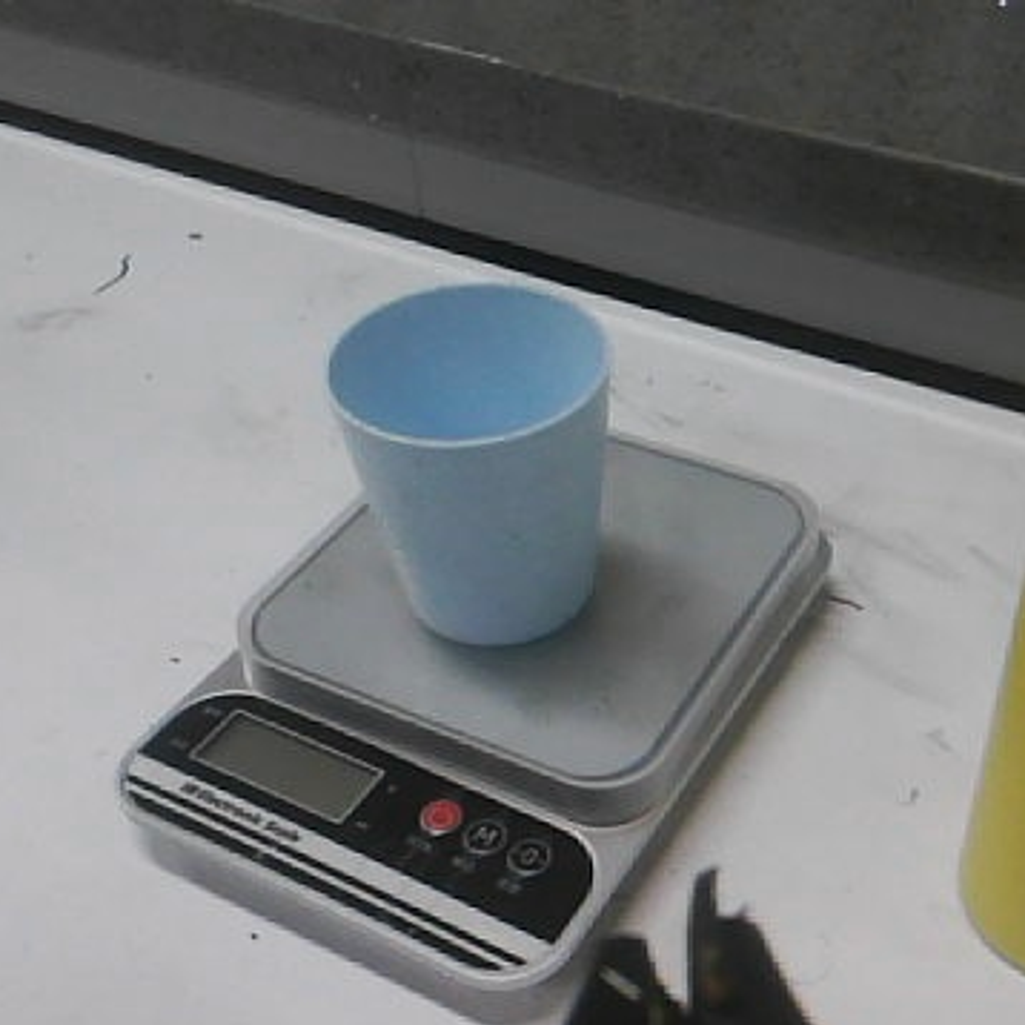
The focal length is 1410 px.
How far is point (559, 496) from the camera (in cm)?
36.8
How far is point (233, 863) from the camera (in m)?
0.381
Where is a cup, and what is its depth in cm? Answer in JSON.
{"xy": [470, 387], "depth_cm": 39.7}
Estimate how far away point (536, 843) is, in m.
0.381
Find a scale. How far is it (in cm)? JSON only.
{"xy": [419, 800], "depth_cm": 38.9}
